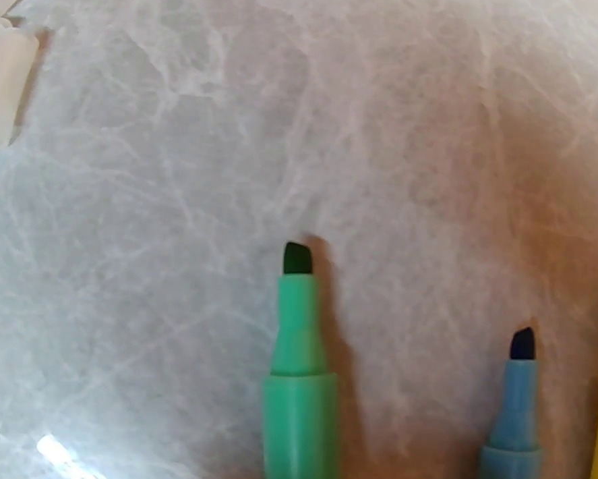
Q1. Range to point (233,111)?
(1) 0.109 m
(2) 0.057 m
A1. 1

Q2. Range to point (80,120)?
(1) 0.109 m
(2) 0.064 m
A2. 1

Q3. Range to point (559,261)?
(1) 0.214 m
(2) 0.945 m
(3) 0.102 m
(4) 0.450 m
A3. 3

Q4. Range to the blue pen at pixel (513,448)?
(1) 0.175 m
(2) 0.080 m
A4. 2

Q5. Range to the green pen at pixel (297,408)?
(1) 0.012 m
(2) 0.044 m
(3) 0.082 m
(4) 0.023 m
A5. 3

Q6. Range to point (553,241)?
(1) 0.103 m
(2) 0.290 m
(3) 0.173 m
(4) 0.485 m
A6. 1

